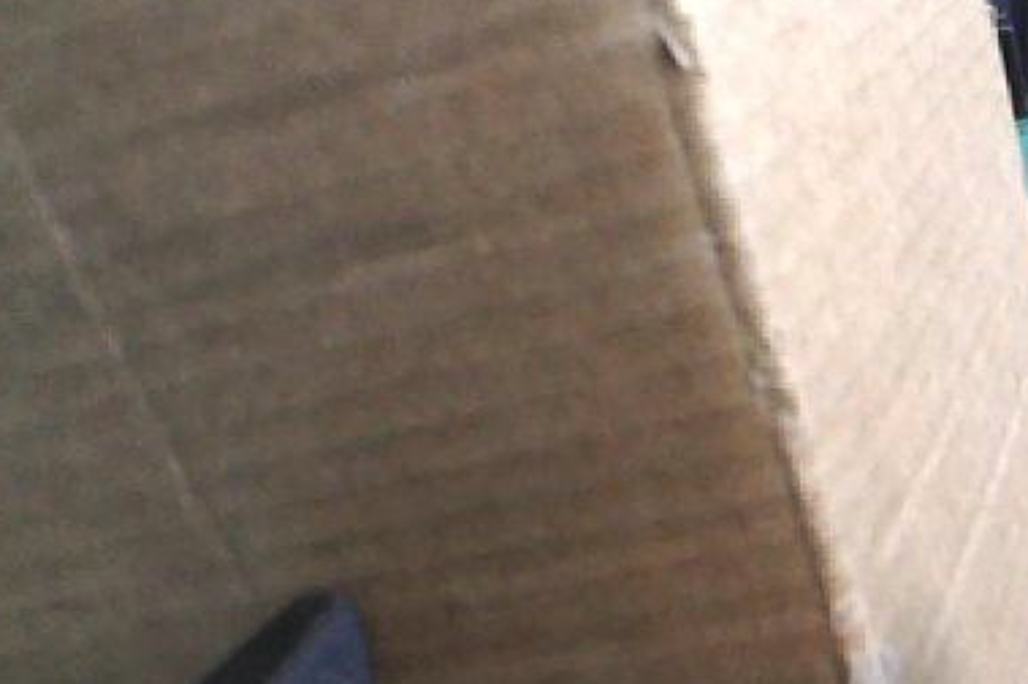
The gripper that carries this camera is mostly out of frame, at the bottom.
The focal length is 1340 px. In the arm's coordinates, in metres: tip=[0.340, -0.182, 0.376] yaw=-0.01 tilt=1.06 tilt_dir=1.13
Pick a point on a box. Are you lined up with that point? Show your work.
Box: pixel (443, 177)
Where the gripper would land, going straight down: (713, 679)
Error right in the picture ~ -0.038 m
Error up in the picture ~ 0.028 m
Picture right, in the arm's axes = (cos(yaw), sin(yaw)) = (cos(-0.01), sin(-0.01)) = (1.000, -0.010)
Picture up, in the arm's axes = (-sin(yaw), cos(yaw)) = (0.010, 1.000)
Move = error right * picture right + error up * picture up = -0.038 * (1.000, -0.010) + 0.028 * (0.010, 1.000) = (-0.038, 0.028) m
Target = tip + move = (0.340, -0.182) + (-0.038, 0.028) = (0.302, -0.154) m
Distance to move = sqrt((-0.038)**2 + 0.028**2) = 0.047 m
Lined up (within 0.02 m)? 0.047 >= 0.02, so no
